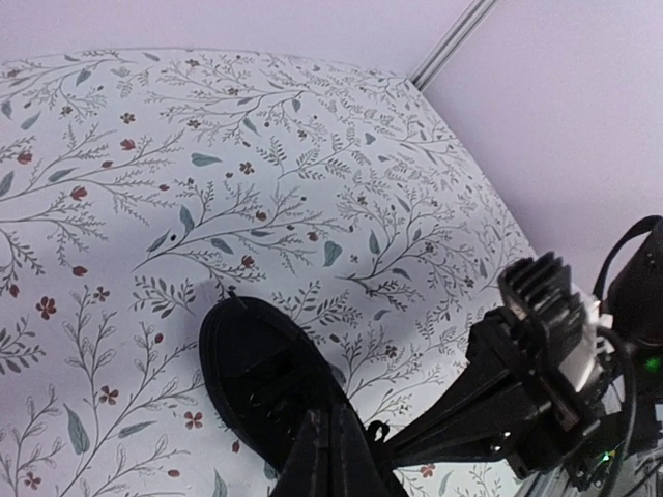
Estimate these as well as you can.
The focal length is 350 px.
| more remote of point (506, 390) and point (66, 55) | point (66, 55) |
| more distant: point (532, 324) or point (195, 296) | point (195, 296) |
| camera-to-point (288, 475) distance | 6.1 centimetres |
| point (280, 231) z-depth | 33.8 centimetres |
